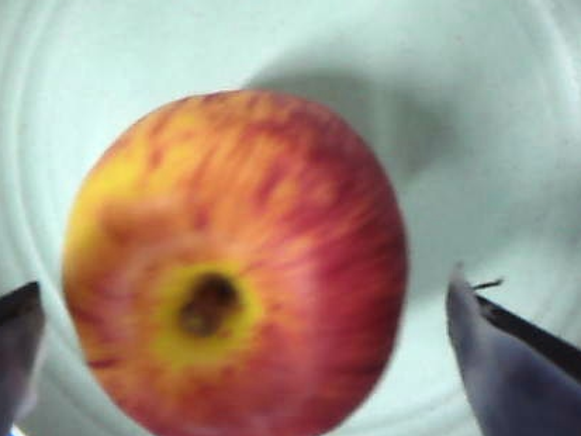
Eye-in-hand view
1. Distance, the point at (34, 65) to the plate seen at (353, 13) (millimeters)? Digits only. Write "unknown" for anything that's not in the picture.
86
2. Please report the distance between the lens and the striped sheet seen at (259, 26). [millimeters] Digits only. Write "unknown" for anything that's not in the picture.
unknown
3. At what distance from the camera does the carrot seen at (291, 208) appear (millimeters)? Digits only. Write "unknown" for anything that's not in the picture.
unknown
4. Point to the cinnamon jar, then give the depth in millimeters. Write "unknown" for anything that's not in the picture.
unknown
